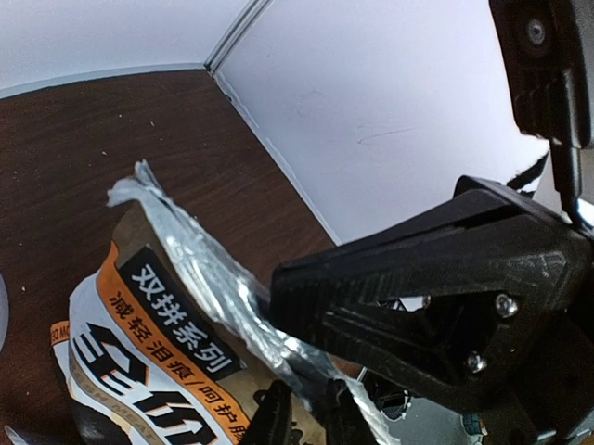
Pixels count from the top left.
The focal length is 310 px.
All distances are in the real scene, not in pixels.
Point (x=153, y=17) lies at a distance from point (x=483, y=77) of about 59.3 cm.
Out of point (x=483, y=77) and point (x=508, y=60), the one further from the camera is point (x=483, y=77).
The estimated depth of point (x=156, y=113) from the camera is 48.2 cm.
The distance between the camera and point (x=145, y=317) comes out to 10.7 cm.
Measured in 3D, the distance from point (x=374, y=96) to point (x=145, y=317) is 56.9 cm.
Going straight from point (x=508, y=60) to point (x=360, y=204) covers 58.9 cm.
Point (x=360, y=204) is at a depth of 66.1 cm.
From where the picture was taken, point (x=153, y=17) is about 42.0 cm away.
